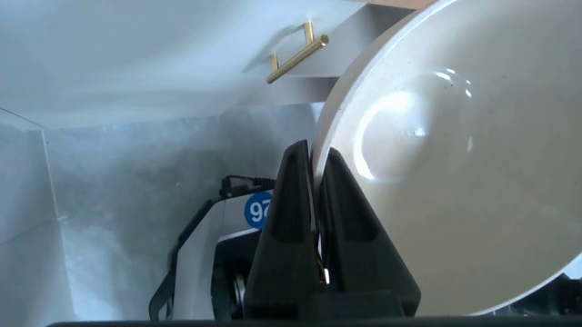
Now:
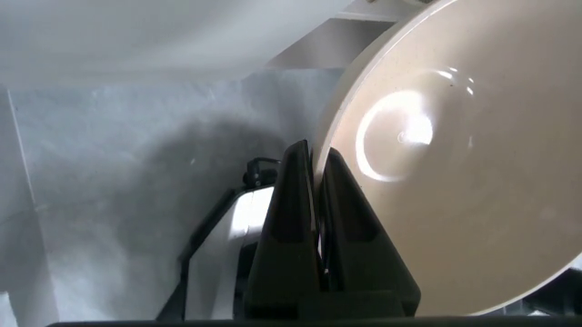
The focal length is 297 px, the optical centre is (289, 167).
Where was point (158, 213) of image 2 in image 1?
[153, 221]
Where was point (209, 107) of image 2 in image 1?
[194, 137]
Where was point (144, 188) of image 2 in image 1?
[142, 202]
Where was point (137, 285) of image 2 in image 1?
[135, 281]
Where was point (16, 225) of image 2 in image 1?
[46, 229]
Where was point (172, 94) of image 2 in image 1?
[164, 127]
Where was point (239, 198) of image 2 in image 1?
[213, 205]
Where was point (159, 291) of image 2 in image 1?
[153, 286]
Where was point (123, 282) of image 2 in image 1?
[123, 279]
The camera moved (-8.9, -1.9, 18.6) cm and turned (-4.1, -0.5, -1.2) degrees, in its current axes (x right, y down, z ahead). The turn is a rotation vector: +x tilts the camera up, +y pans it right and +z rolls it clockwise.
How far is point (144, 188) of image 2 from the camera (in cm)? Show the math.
Match in image 1: (142, 202)
Lens distortion: small
Corrected for the turn = (142, 202) rotated by (4.1, 0.5, 1.2) degrees = (146, 177)
Parallax in y = 177 - 188 = -11 px
Pixels from centre = 177 - 167 = 10 px
Depth = (focal length × move down - pixels from centre × move ahead) / parallax = (297 × (-1.9) - 10 × 18.6) / (-11) = (-564.3 - 186) / (-11) = -750.3 / (-11) = 68.2 cm
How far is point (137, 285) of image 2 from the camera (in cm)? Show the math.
Match in image 1: (135, 281)
Lens distortion: small
Corrected for the turn = (135, 281) rotated by (4.1, 0.5, 1.2) degrees = (140, 254)
Parallax in y = 254 - 285 = -31 px
Pixels from centre = 254 - 167 = 87 px
Depth = (focal length × move down - pixels from centre × move ahead) / parallax = (297 × (-1.9) - 87 × 18.6) / (-31) = (-564.3 - 1618.2) / (-31) = -2182.5 / (-31) = 70.4 cm
